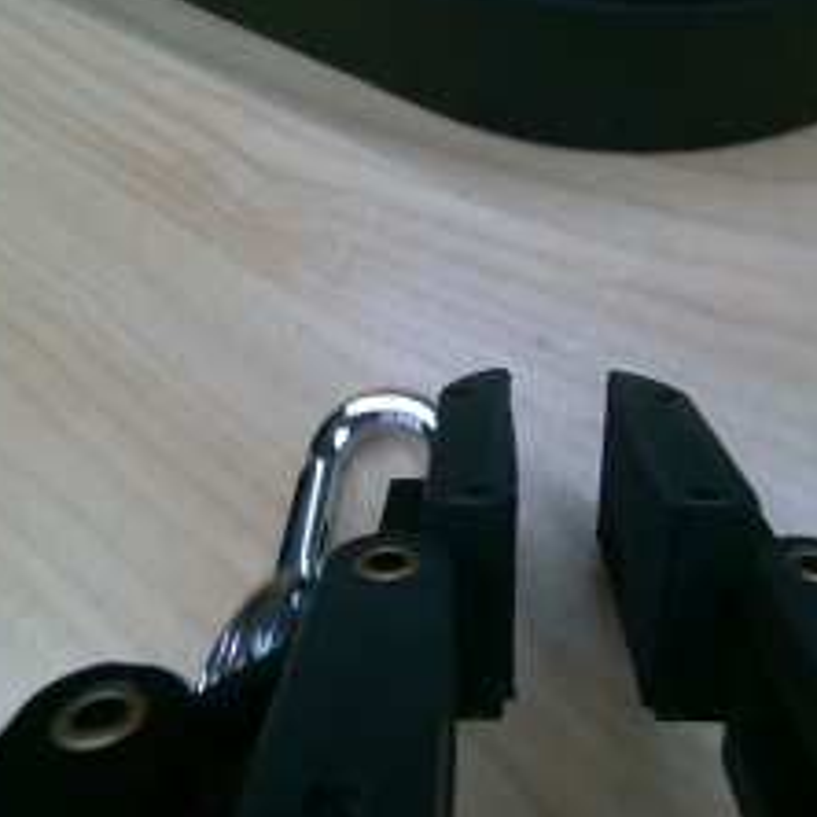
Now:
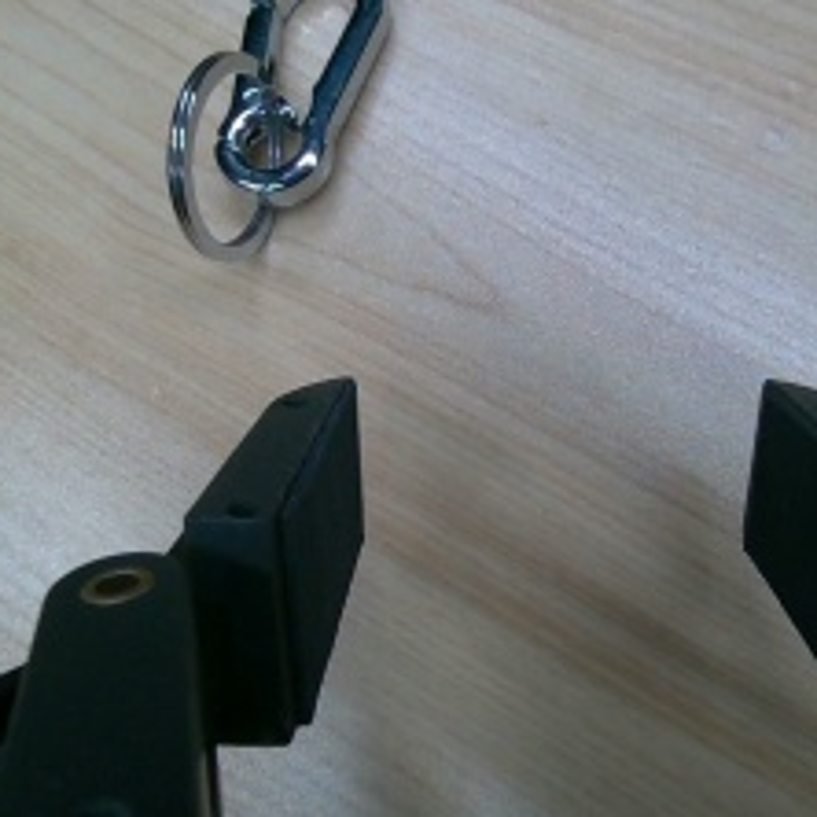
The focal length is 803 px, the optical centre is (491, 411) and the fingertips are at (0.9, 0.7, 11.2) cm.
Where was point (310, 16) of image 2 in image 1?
[375, 460]
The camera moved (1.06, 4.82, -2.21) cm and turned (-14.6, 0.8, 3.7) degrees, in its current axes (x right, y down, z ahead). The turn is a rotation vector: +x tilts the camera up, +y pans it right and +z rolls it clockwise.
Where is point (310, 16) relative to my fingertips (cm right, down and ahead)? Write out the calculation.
Same point in image 1: (375, 460)
Lens distortion: small
Without the rotation = (375, 460) rotated by (14.6, -0.8, -3.7) degrees = (358, 261)
Disparity in y = 261 - 16 = 245 px
Pixels from centre = 261 - 411 = -150 px
Depth = (focal length * move down - pixels from centre * move ahead) / disparity = (803 * 4.82 - (-150) * (-2.21)) / 245 = (3870.46 - 331.5) / 245 = 3538.96 / 245 = 14.4 cm
Right of the camera = (x - centre x) * depth / focal length = (310 - 491) * 14.4 / 803 = -3.2 cm
Down from the camera = (y - centre y) * depth / focal length = (16 - 411) * 14.4 / 803 = -7.1 cm
From the fingertips = (right, down, depth) - fingertips = (-3.2, -7.1, 14.4) - (0.9, 0.7, 11.2) = (-4.1, -7.8, 3.2) cm
Is that point where the fingertips would close? no
